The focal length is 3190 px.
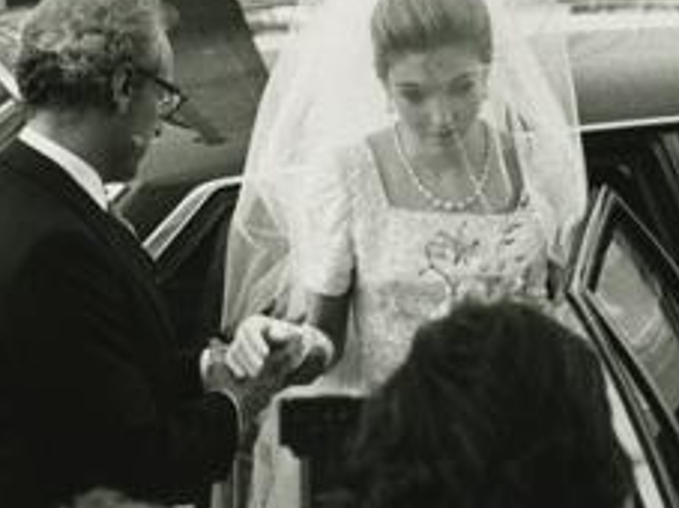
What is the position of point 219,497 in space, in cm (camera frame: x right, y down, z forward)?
(-20, 40, 525)

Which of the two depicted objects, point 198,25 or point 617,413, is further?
point 198,25

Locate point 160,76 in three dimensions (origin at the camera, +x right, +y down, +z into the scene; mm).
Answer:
(-269, -266, 4778)

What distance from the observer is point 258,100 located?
5520 mm

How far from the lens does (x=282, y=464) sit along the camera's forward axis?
17.0 feet

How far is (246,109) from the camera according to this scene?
5.50 m

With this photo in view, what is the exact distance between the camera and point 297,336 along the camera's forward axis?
4905 mm

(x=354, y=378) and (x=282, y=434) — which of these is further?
(x=354, y=378)

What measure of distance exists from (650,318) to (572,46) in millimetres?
522

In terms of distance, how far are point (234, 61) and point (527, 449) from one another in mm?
2309

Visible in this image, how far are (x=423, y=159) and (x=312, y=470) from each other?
2.98 feet

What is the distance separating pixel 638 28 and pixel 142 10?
1.27m

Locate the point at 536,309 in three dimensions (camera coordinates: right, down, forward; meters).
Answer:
(0.23, 0.06, 3.67)

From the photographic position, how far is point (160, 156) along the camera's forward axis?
536 centimetres

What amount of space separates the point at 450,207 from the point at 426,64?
9.9 inches

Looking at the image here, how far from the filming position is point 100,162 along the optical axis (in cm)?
476

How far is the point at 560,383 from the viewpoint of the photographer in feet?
11.6

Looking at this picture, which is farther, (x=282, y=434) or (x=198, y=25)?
(x=198, y=25)

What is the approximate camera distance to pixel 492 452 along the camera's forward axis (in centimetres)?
349

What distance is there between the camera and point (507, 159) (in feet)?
17.3

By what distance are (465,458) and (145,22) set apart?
4.78 feet
